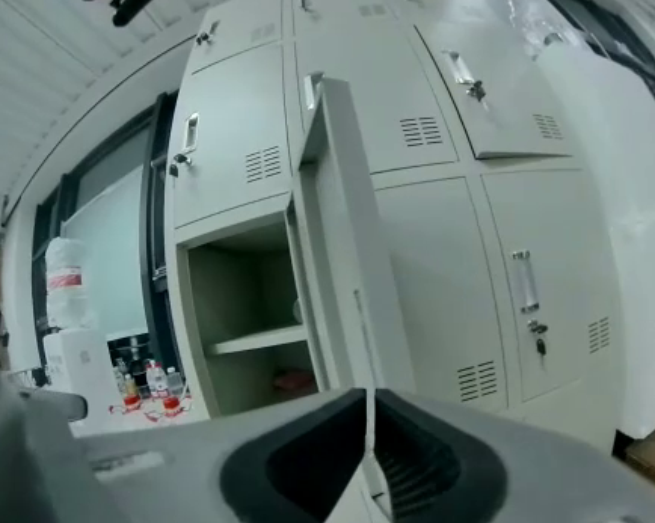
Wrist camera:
1. What's the z-distance of the shut locker doors located at (x=482, y=264) from the camera in centimeters? No need to be exact.
Depth: 31 cm.
2. In this picture, how far from the camera is the small handles located at (x=527, y=284) in centimeters? No need to be exact.
29 cm.
3. What is the true 3D distance from the small handles located at (x=527, y=284) to pixel (x=429, y=339) in centimeters? No need to be exact.
I'd say 20 cm.
4. How far is pixel (x=292, y=97) located from the shut locker doors located at (x=482, y=264) in centimeters? No need to be exact.
I get 48 cm.
5. Quick one: depth of pixel (x=429, y=339) in centimeters? No need to be exact.
Roughly 32 cm from the viewpoint.
6. Check the photo: how much farther is pixel (x=221, y=148) than pixel (x=323, y=208) in centimeters? No need to be exact.
Pixel (x=221, y=148) is 20 cm farther back.
